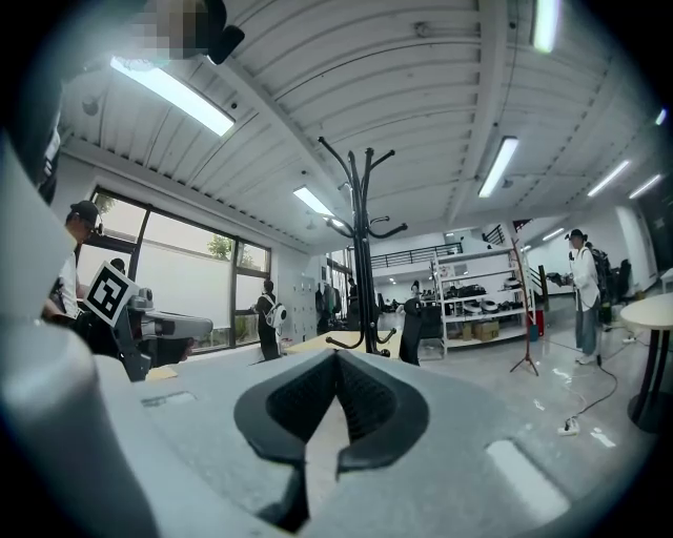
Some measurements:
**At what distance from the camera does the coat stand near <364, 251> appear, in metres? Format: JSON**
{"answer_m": 0.45}

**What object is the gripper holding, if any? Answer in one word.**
Nothing

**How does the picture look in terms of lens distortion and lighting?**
It is a wide fisheye view with dark corners, lit by bright ceiling lights and windows.

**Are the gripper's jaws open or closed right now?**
The gripper's jaws look closed, with their tips meeting.

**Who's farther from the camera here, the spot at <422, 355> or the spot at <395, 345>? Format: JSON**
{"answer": "spot at <422, 355>"}

